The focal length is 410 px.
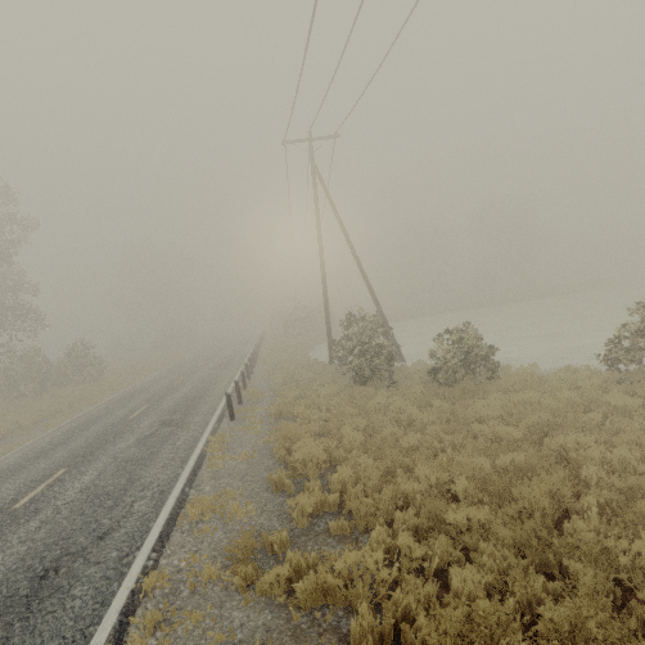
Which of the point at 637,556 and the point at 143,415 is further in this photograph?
the point at 143,415

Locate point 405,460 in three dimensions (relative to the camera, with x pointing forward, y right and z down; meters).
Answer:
(8.79, 1.73, 2.96)

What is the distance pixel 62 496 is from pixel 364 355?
34.4 feet

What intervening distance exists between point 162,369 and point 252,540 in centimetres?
2961

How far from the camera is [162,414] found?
15696 mm

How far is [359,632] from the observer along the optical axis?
4231mm

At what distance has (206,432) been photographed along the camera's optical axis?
41.8 ft

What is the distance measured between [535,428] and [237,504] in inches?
250

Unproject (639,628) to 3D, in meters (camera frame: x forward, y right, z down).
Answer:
(4.43, 3.26, 3.19)

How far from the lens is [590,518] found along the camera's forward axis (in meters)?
6.08

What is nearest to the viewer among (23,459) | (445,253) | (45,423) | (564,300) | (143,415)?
(23,459)

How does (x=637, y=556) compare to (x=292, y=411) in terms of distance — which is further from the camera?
(x=292, y=411)

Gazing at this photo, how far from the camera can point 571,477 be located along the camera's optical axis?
6.91 m

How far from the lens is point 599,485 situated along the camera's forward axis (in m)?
7.03

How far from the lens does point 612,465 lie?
7322 mm

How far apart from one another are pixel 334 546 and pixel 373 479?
189 centimetres

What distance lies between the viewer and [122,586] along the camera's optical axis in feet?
18.2

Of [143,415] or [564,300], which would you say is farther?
[564,300]

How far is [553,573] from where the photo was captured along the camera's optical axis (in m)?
5.43

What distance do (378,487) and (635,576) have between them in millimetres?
3876

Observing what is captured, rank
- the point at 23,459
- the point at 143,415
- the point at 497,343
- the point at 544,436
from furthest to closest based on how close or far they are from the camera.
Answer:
the point at 497,343
the point at 143,415
the point at 23,459
the point at 544,436

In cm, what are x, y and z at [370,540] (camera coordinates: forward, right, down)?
(587, 67, 314)
